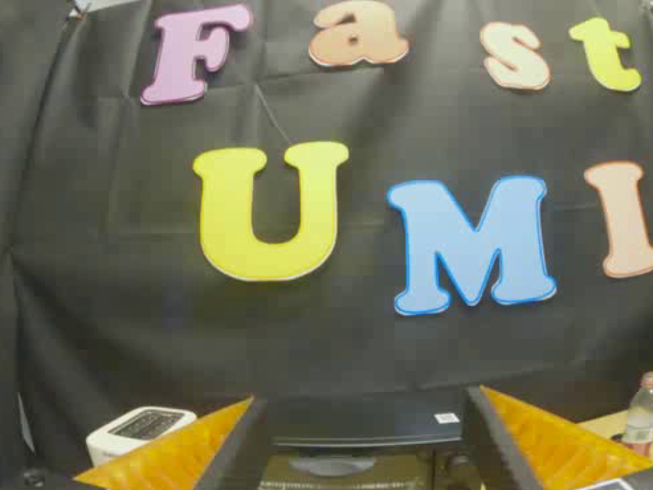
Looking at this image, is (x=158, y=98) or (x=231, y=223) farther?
(x=158, y=98)

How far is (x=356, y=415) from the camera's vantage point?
2.087 feet

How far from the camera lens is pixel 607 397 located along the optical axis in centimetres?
76.3

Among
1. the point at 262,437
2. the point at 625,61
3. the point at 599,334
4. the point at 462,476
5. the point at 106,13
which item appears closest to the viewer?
the point at 262,437

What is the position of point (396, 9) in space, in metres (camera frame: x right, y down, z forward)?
(0.195, -0.763, 1.030)

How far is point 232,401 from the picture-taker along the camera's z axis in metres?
0.850

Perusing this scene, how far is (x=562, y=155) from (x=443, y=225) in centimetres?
36.8

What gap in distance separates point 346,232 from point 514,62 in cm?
69.0

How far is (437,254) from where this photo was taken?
2.834ft

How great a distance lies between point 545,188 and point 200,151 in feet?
2.680

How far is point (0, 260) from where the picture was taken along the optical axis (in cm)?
81.6

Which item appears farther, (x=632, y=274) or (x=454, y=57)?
(x=454, y=57)

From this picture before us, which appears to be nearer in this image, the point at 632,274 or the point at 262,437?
the point at 262,437

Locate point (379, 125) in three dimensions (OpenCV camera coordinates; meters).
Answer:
(0.122, -0.316, 0.943)

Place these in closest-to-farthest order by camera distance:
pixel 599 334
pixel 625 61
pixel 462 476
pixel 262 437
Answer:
pixel 262 437 < pixel 462 476 < pixel 599 334 < pixel 625 61

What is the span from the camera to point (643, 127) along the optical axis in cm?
86.8

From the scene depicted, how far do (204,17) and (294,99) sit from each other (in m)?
0.493

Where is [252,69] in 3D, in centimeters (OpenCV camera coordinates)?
(-20.5, -52.7, 103.2)

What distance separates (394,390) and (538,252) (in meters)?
0.455

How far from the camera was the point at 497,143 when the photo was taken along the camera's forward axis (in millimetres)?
903

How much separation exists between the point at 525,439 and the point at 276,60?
3.722 feet

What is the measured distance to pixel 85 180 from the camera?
95.4cm

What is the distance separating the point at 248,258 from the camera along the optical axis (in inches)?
34.71
